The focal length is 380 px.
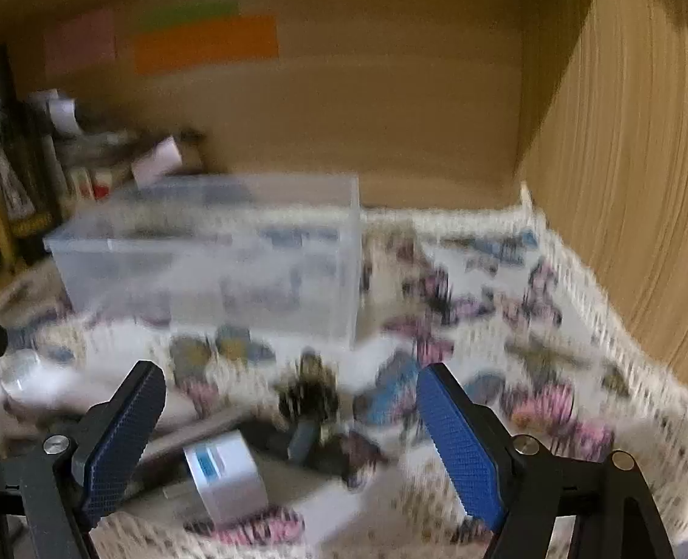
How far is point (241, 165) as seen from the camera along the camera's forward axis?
48.8 cm

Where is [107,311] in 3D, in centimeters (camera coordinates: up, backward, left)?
(-2.9, -27.7, 20.2)

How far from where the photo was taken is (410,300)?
0.315 metres

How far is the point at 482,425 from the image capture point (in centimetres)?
7.6

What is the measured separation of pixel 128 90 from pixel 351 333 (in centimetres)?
46.4

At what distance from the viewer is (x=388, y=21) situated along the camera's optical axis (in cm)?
38.1

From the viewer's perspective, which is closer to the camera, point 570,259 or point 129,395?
point 129,395

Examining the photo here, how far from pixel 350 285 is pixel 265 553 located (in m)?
0.169

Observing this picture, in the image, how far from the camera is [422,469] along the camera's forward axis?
0.589ft

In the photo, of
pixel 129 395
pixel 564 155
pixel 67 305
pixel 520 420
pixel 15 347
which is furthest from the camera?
pixel 564 155

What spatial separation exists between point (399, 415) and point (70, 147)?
465mm

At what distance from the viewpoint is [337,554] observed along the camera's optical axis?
5.46 inches

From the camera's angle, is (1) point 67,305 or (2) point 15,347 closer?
(2) point 15,347

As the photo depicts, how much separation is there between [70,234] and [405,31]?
0.438 meters

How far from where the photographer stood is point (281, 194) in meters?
0.390

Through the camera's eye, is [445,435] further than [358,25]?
No

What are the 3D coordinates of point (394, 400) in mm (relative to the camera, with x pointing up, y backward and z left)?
(-75, -226, -33)

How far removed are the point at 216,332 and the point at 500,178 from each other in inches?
16.53

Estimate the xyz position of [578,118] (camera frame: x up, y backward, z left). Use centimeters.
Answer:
(15.1, -29.0, -23.6)

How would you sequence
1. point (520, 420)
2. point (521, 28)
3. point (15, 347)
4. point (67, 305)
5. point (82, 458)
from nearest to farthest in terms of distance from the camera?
1. point (82, 458)
2. point (520, 420)
3. point (15, 347)
4. point (67, 305)
5. point (521, 28)

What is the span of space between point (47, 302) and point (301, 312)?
0.864 ft

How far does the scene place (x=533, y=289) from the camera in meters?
0.333

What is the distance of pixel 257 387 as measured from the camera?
230mm
